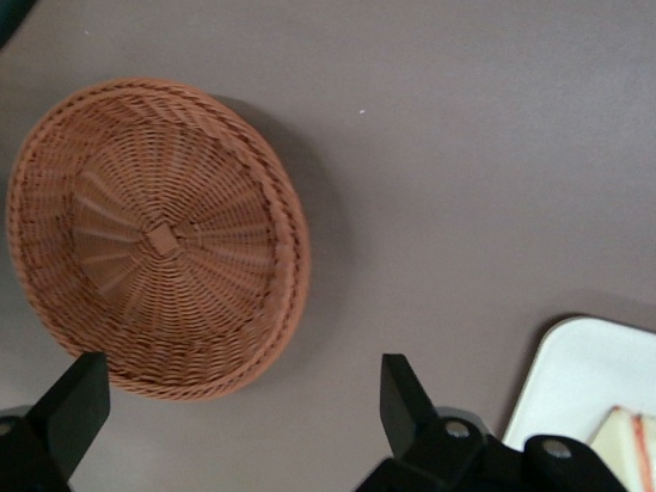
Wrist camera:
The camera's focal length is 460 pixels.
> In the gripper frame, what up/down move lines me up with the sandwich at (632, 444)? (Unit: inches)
down by 6.9 in
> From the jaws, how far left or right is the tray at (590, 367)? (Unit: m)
right by 0.265 m
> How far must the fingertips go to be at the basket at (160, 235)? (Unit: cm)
roughly 29.6 cm
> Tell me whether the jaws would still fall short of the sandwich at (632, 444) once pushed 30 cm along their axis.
no
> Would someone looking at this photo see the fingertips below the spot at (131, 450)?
no
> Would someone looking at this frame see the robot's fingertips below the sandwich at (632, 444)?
no
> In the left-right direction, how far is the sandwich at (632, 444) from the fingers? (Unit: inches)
right by 11.9 in
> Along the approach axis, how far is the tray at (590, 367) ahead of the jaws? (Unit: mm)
roughly 196 mm
